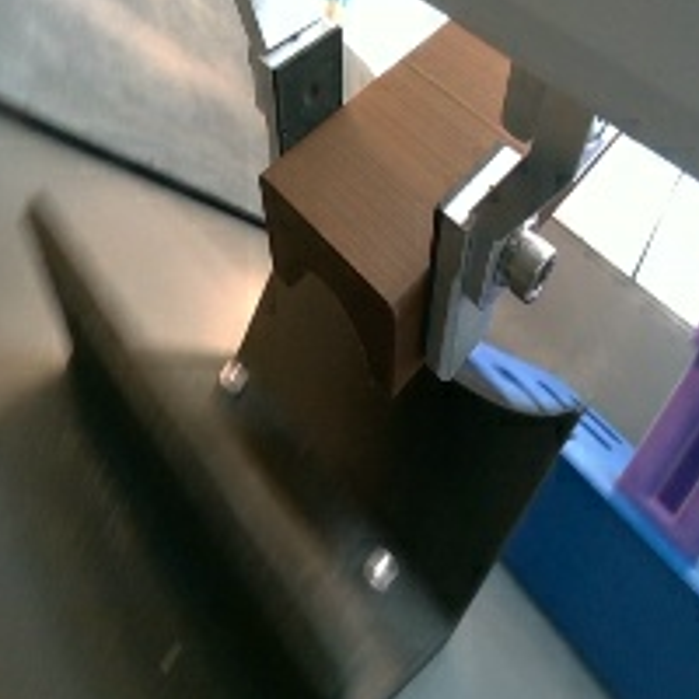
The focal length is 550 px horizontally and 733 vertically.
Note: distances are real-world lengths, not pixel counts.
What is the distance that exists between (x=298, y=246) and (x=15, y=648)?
86 mm

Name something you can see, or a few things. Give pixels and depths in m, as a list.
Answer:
- bar (375, 246): 0.121 m
- fixture (246, 519): 0.100 m

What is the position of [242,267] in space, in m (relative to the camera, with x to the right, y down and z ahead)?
(-0.067, -0.039, 0.346)

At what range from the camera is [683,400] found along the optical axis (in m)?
0.25

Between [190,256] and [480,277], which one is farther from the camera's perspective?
[190,256]

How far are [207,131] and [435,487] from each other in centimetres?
30.6

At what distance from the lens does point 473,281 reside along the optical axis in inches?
4.41

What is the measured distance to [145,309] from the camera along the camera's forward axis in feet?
0.74

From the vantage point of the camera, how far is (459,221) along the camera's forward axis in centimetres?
10.6

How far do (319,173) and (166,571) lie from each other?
0.08 metres

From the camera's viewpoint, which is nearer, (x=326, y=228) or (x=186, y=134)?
(x=326, y=228)

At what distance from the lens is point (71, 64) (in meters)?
0.32

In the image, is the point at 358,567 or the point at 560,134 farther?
the point at 358,567

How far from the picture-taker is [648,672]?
219mm

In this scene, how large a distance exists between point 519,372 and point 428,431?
0.18m

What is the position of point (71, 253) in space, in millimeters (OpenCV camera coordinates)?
(-67, -17, 131)

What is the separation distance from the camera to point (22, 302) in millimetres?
178

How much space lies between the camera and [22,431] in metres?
0.14
